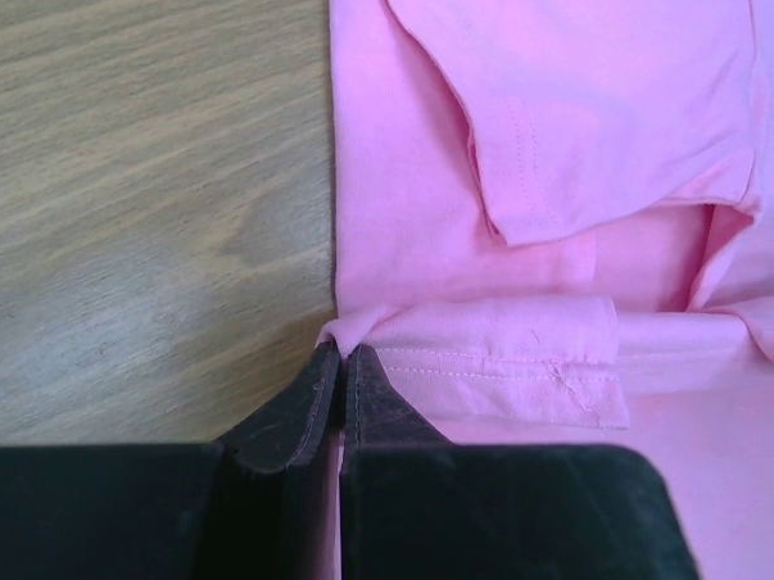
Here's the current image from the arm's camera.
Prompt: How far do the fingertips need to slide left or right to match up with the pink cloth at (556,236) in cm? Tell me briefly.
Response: Roughly 8 centimetres to the right for the pink cloth.

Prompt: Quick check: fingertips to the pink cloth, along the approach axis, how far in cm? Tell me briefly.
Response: Approximately 5 centimetres.

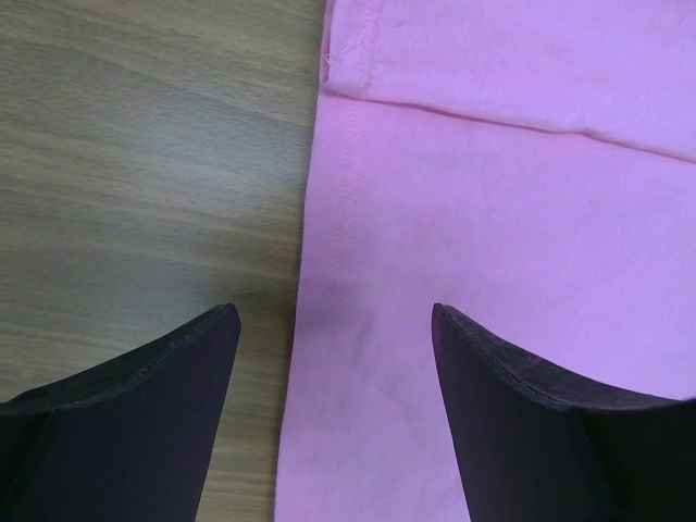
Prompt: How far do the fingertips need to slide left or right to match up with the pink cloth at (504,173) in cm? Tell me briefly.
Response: Roughly 8 centimetres to the right for the pink cloth.

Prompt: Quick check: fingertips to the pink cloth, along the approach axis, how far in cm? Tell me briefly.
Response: Approximately 8 centimetres.

